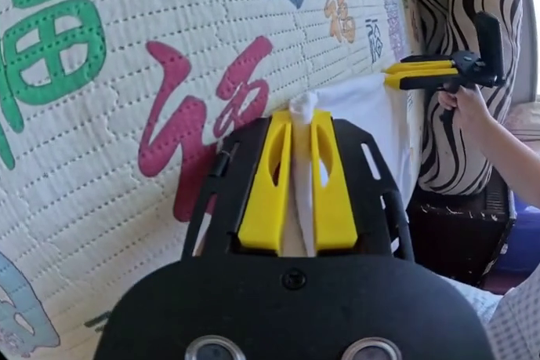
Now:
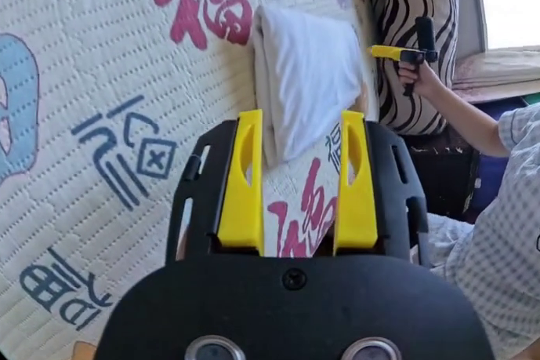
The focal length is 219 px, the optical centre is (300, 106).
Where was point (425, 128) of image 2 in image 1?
[466, 188]
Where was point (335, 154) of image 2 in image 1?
hidden
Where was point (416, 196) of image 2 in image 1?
on the gripper
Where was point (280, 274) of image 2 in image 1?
on the gripper
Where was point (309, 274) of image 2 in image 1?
on the gripper
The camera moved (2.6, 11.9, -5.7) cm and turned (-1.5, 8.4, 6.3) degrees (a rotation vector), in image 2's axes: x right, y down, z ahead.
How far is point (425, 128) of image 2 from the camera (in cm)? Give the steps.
Match in image 1: (466, 188)
Lens distortion: too large to triangulate
Depth by eye ≈ 69.2 cm
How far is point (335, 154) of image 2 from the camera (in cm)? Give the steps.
Match in image 1: hidden, so can't triangulate
Depth by eye ≈ 36.7 cm
